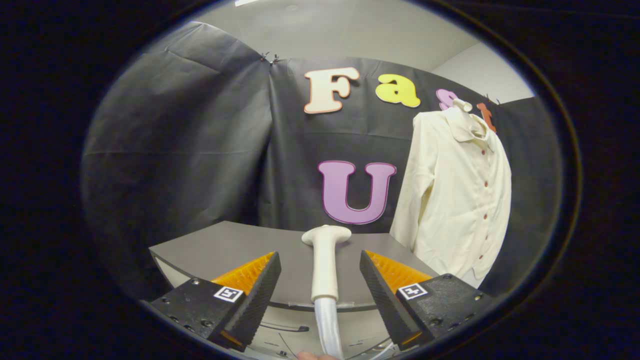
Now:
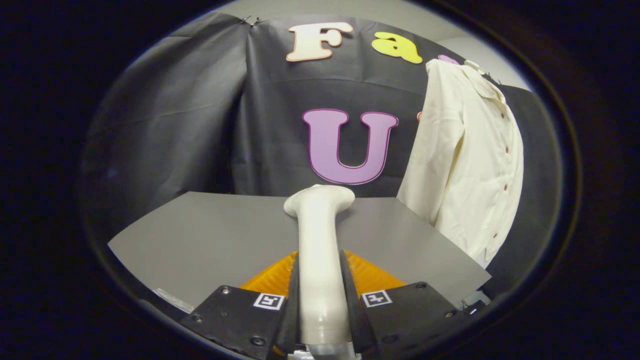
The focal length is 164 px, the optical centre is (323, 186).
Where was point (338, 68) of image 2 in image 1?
[347, 121]
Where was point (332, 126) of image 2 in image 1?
[342, 176]
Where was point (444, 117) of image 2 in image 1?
[417, 172]
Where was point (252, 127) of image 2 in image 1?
[277, 173]
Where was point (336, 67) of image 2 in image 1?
[345, 120]
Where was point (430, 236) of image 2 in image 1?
[406, 259]
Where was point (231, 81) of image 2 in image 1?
[260, 130]
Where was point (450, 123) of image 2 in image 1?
[420, 177]
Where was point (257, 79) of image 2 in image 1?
[280, 127]
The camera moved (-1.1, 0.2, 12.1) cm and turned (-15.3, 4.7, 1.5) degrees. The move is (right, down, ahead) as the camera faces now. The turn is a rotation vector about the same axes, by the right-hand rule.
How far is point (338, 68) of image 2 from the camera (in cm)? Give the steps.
In image 1: (347, 121)
Lens distortion: too large to triangulate
Depth ≈ 42.7 cm
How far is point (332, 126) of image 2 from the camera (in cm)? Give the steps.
In image 1: (342, 176)
Lens distortion: too large to triangulate
Depth ≈ 52.0 cm
